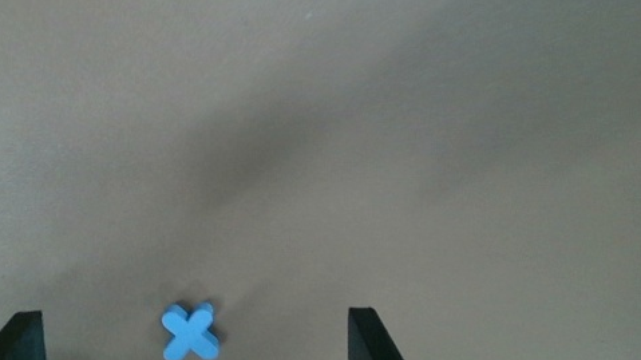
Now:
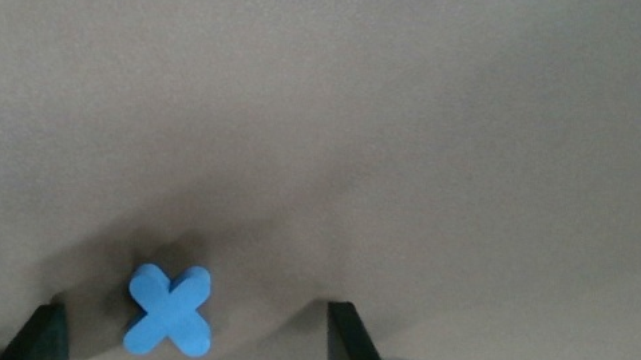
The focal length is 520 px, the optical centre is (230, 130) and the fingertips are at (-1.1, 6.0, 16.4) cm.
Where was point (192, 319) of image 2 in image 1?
[204, 336]
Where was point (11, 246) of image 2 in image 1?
[87, 305]
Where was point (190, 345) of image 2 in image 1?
[206, 353]
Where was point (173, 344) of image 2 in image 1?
[195, 353]
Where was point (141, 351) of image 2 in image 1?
out of view
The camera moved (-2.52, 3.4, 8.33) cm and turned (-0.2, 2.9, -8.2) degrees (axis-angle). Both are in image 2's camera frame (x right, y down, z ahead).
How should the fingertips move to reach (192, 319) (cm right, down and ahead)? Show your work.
Same point in image 1: (204, 336)
Lens distortion: small
Without the rotation = (204, 336) rotated by (0.2, -2.9, 8.2) degrees = (149, 327)
Disparity in x = 149 - 192 = -43 px
Pixels from centre = 149 - 230 = -81 px
Depth = (focal length × move right - pixels from centre × move ahead) / disparity = (520 × (-2.52) - (-81) × 8.33) / (-43) = (-1310.4 - (-674.73)) / (-43) = -635.67 / (-43) = 14.8 cm
Right of the camera = (x - centre x) × depth / focal length = (192 - 230) × 14.8 / 520 = -1.1 cm
Down from the camera = (y - centre y) × depth / focal length = (319 - 130) × 14.8 / 520 = 5.4 cm
From the fingertips = (right, down, depth) - fingertips = (-1.1, 5.4, 14.8) - (-1.1, 6.0, 16.4) = (0.0, -0.6, -1.6) cm
Between the fingers? yes
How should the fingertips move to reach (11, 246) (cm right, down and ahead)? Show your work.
Same point in image 1: (87, 305)
Lens distortion: small
Without the rotation = (87, 305) rotated by (0.2, -2.9, 8.2) degrees = (35, 281)
Disparity in y = 281 - 246 = 35 px
Pixels from centre = 281 - 130 = 151 px
Depth = (focal length × move down - pixels from centre × move ahead) / disparity = (520 × 3.4 - 151 × 8.33) / 35 = (1768 - 1257.83) / 35 = 510.17 / 35 = 14.6 cm
Right of the camera = (x - centre x) × depth / focal length = (11 - 230) × 14.6 / 520 = -6.1 cm
Down from the camera = (y - centre y) × depth / focal length = (246 - 130) × 14.6 / 520 = 3.3 cm
From the fingertips = (right, down, depth) - fingertips = (-6.1, 3.3, 14.6) - (-1.1, 6.0, 16.4) = (-5.0, -2.7, -1.8) cm
Between the fingers? no
